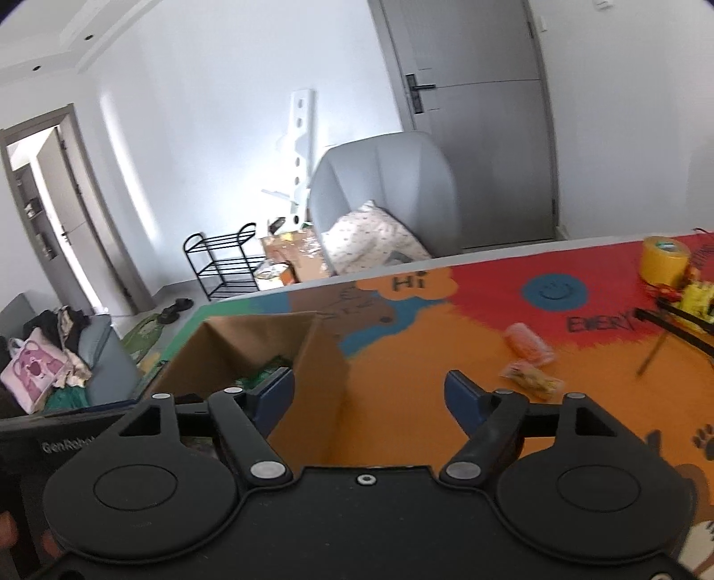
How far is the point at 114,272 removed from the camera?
242.2 centimetres

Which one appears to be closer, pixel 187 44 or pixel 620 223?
pixel 620 223

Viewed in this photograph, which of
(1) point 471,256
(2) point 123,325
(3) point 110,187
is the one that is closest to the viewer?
(1) point 471,256

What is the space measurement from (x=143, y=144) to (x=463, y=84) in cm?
230.4

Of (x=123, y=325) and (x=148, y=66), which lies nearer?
(x=148, y=66)

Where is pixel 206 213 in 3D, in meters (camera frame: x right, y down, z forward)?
(-1.190, -0.599, 2.226)

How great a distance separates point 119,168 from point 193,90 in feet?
3.424

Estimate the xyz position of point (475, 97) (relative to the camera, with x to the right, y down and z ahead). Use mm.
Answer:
(611, -1099, 1558)

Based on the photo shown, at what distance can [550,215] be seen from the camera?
185.1 centimetres

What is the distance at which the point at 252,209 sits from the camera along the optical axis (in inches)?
84.48

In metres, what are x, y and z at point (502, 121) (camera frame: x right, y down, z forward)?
(0.773, -0.985, 1.603)

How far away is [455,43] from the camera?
1395mm

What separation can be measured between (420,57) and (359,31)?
0.380 meters

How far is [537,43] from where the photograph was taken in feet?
4.146

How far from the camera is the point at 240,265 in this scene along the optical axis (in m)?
2.368

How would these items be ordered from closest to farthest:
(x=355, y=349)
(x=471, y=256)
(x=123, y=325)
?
1. (x=355, y=349)
2. (x=471, y=256)
3. (x=123, y=325)

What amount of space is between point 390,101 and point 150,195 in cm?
199.1

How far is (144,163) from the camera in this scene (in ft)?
6.721

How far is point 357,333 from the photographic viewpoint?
44.8 centimetres

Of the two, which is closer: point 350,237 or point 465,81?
point 350,237

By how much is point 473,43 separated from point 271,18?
46.51 inches

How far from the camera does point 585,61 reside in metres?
0.895

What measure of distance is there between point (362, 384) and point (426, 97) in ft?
5.775
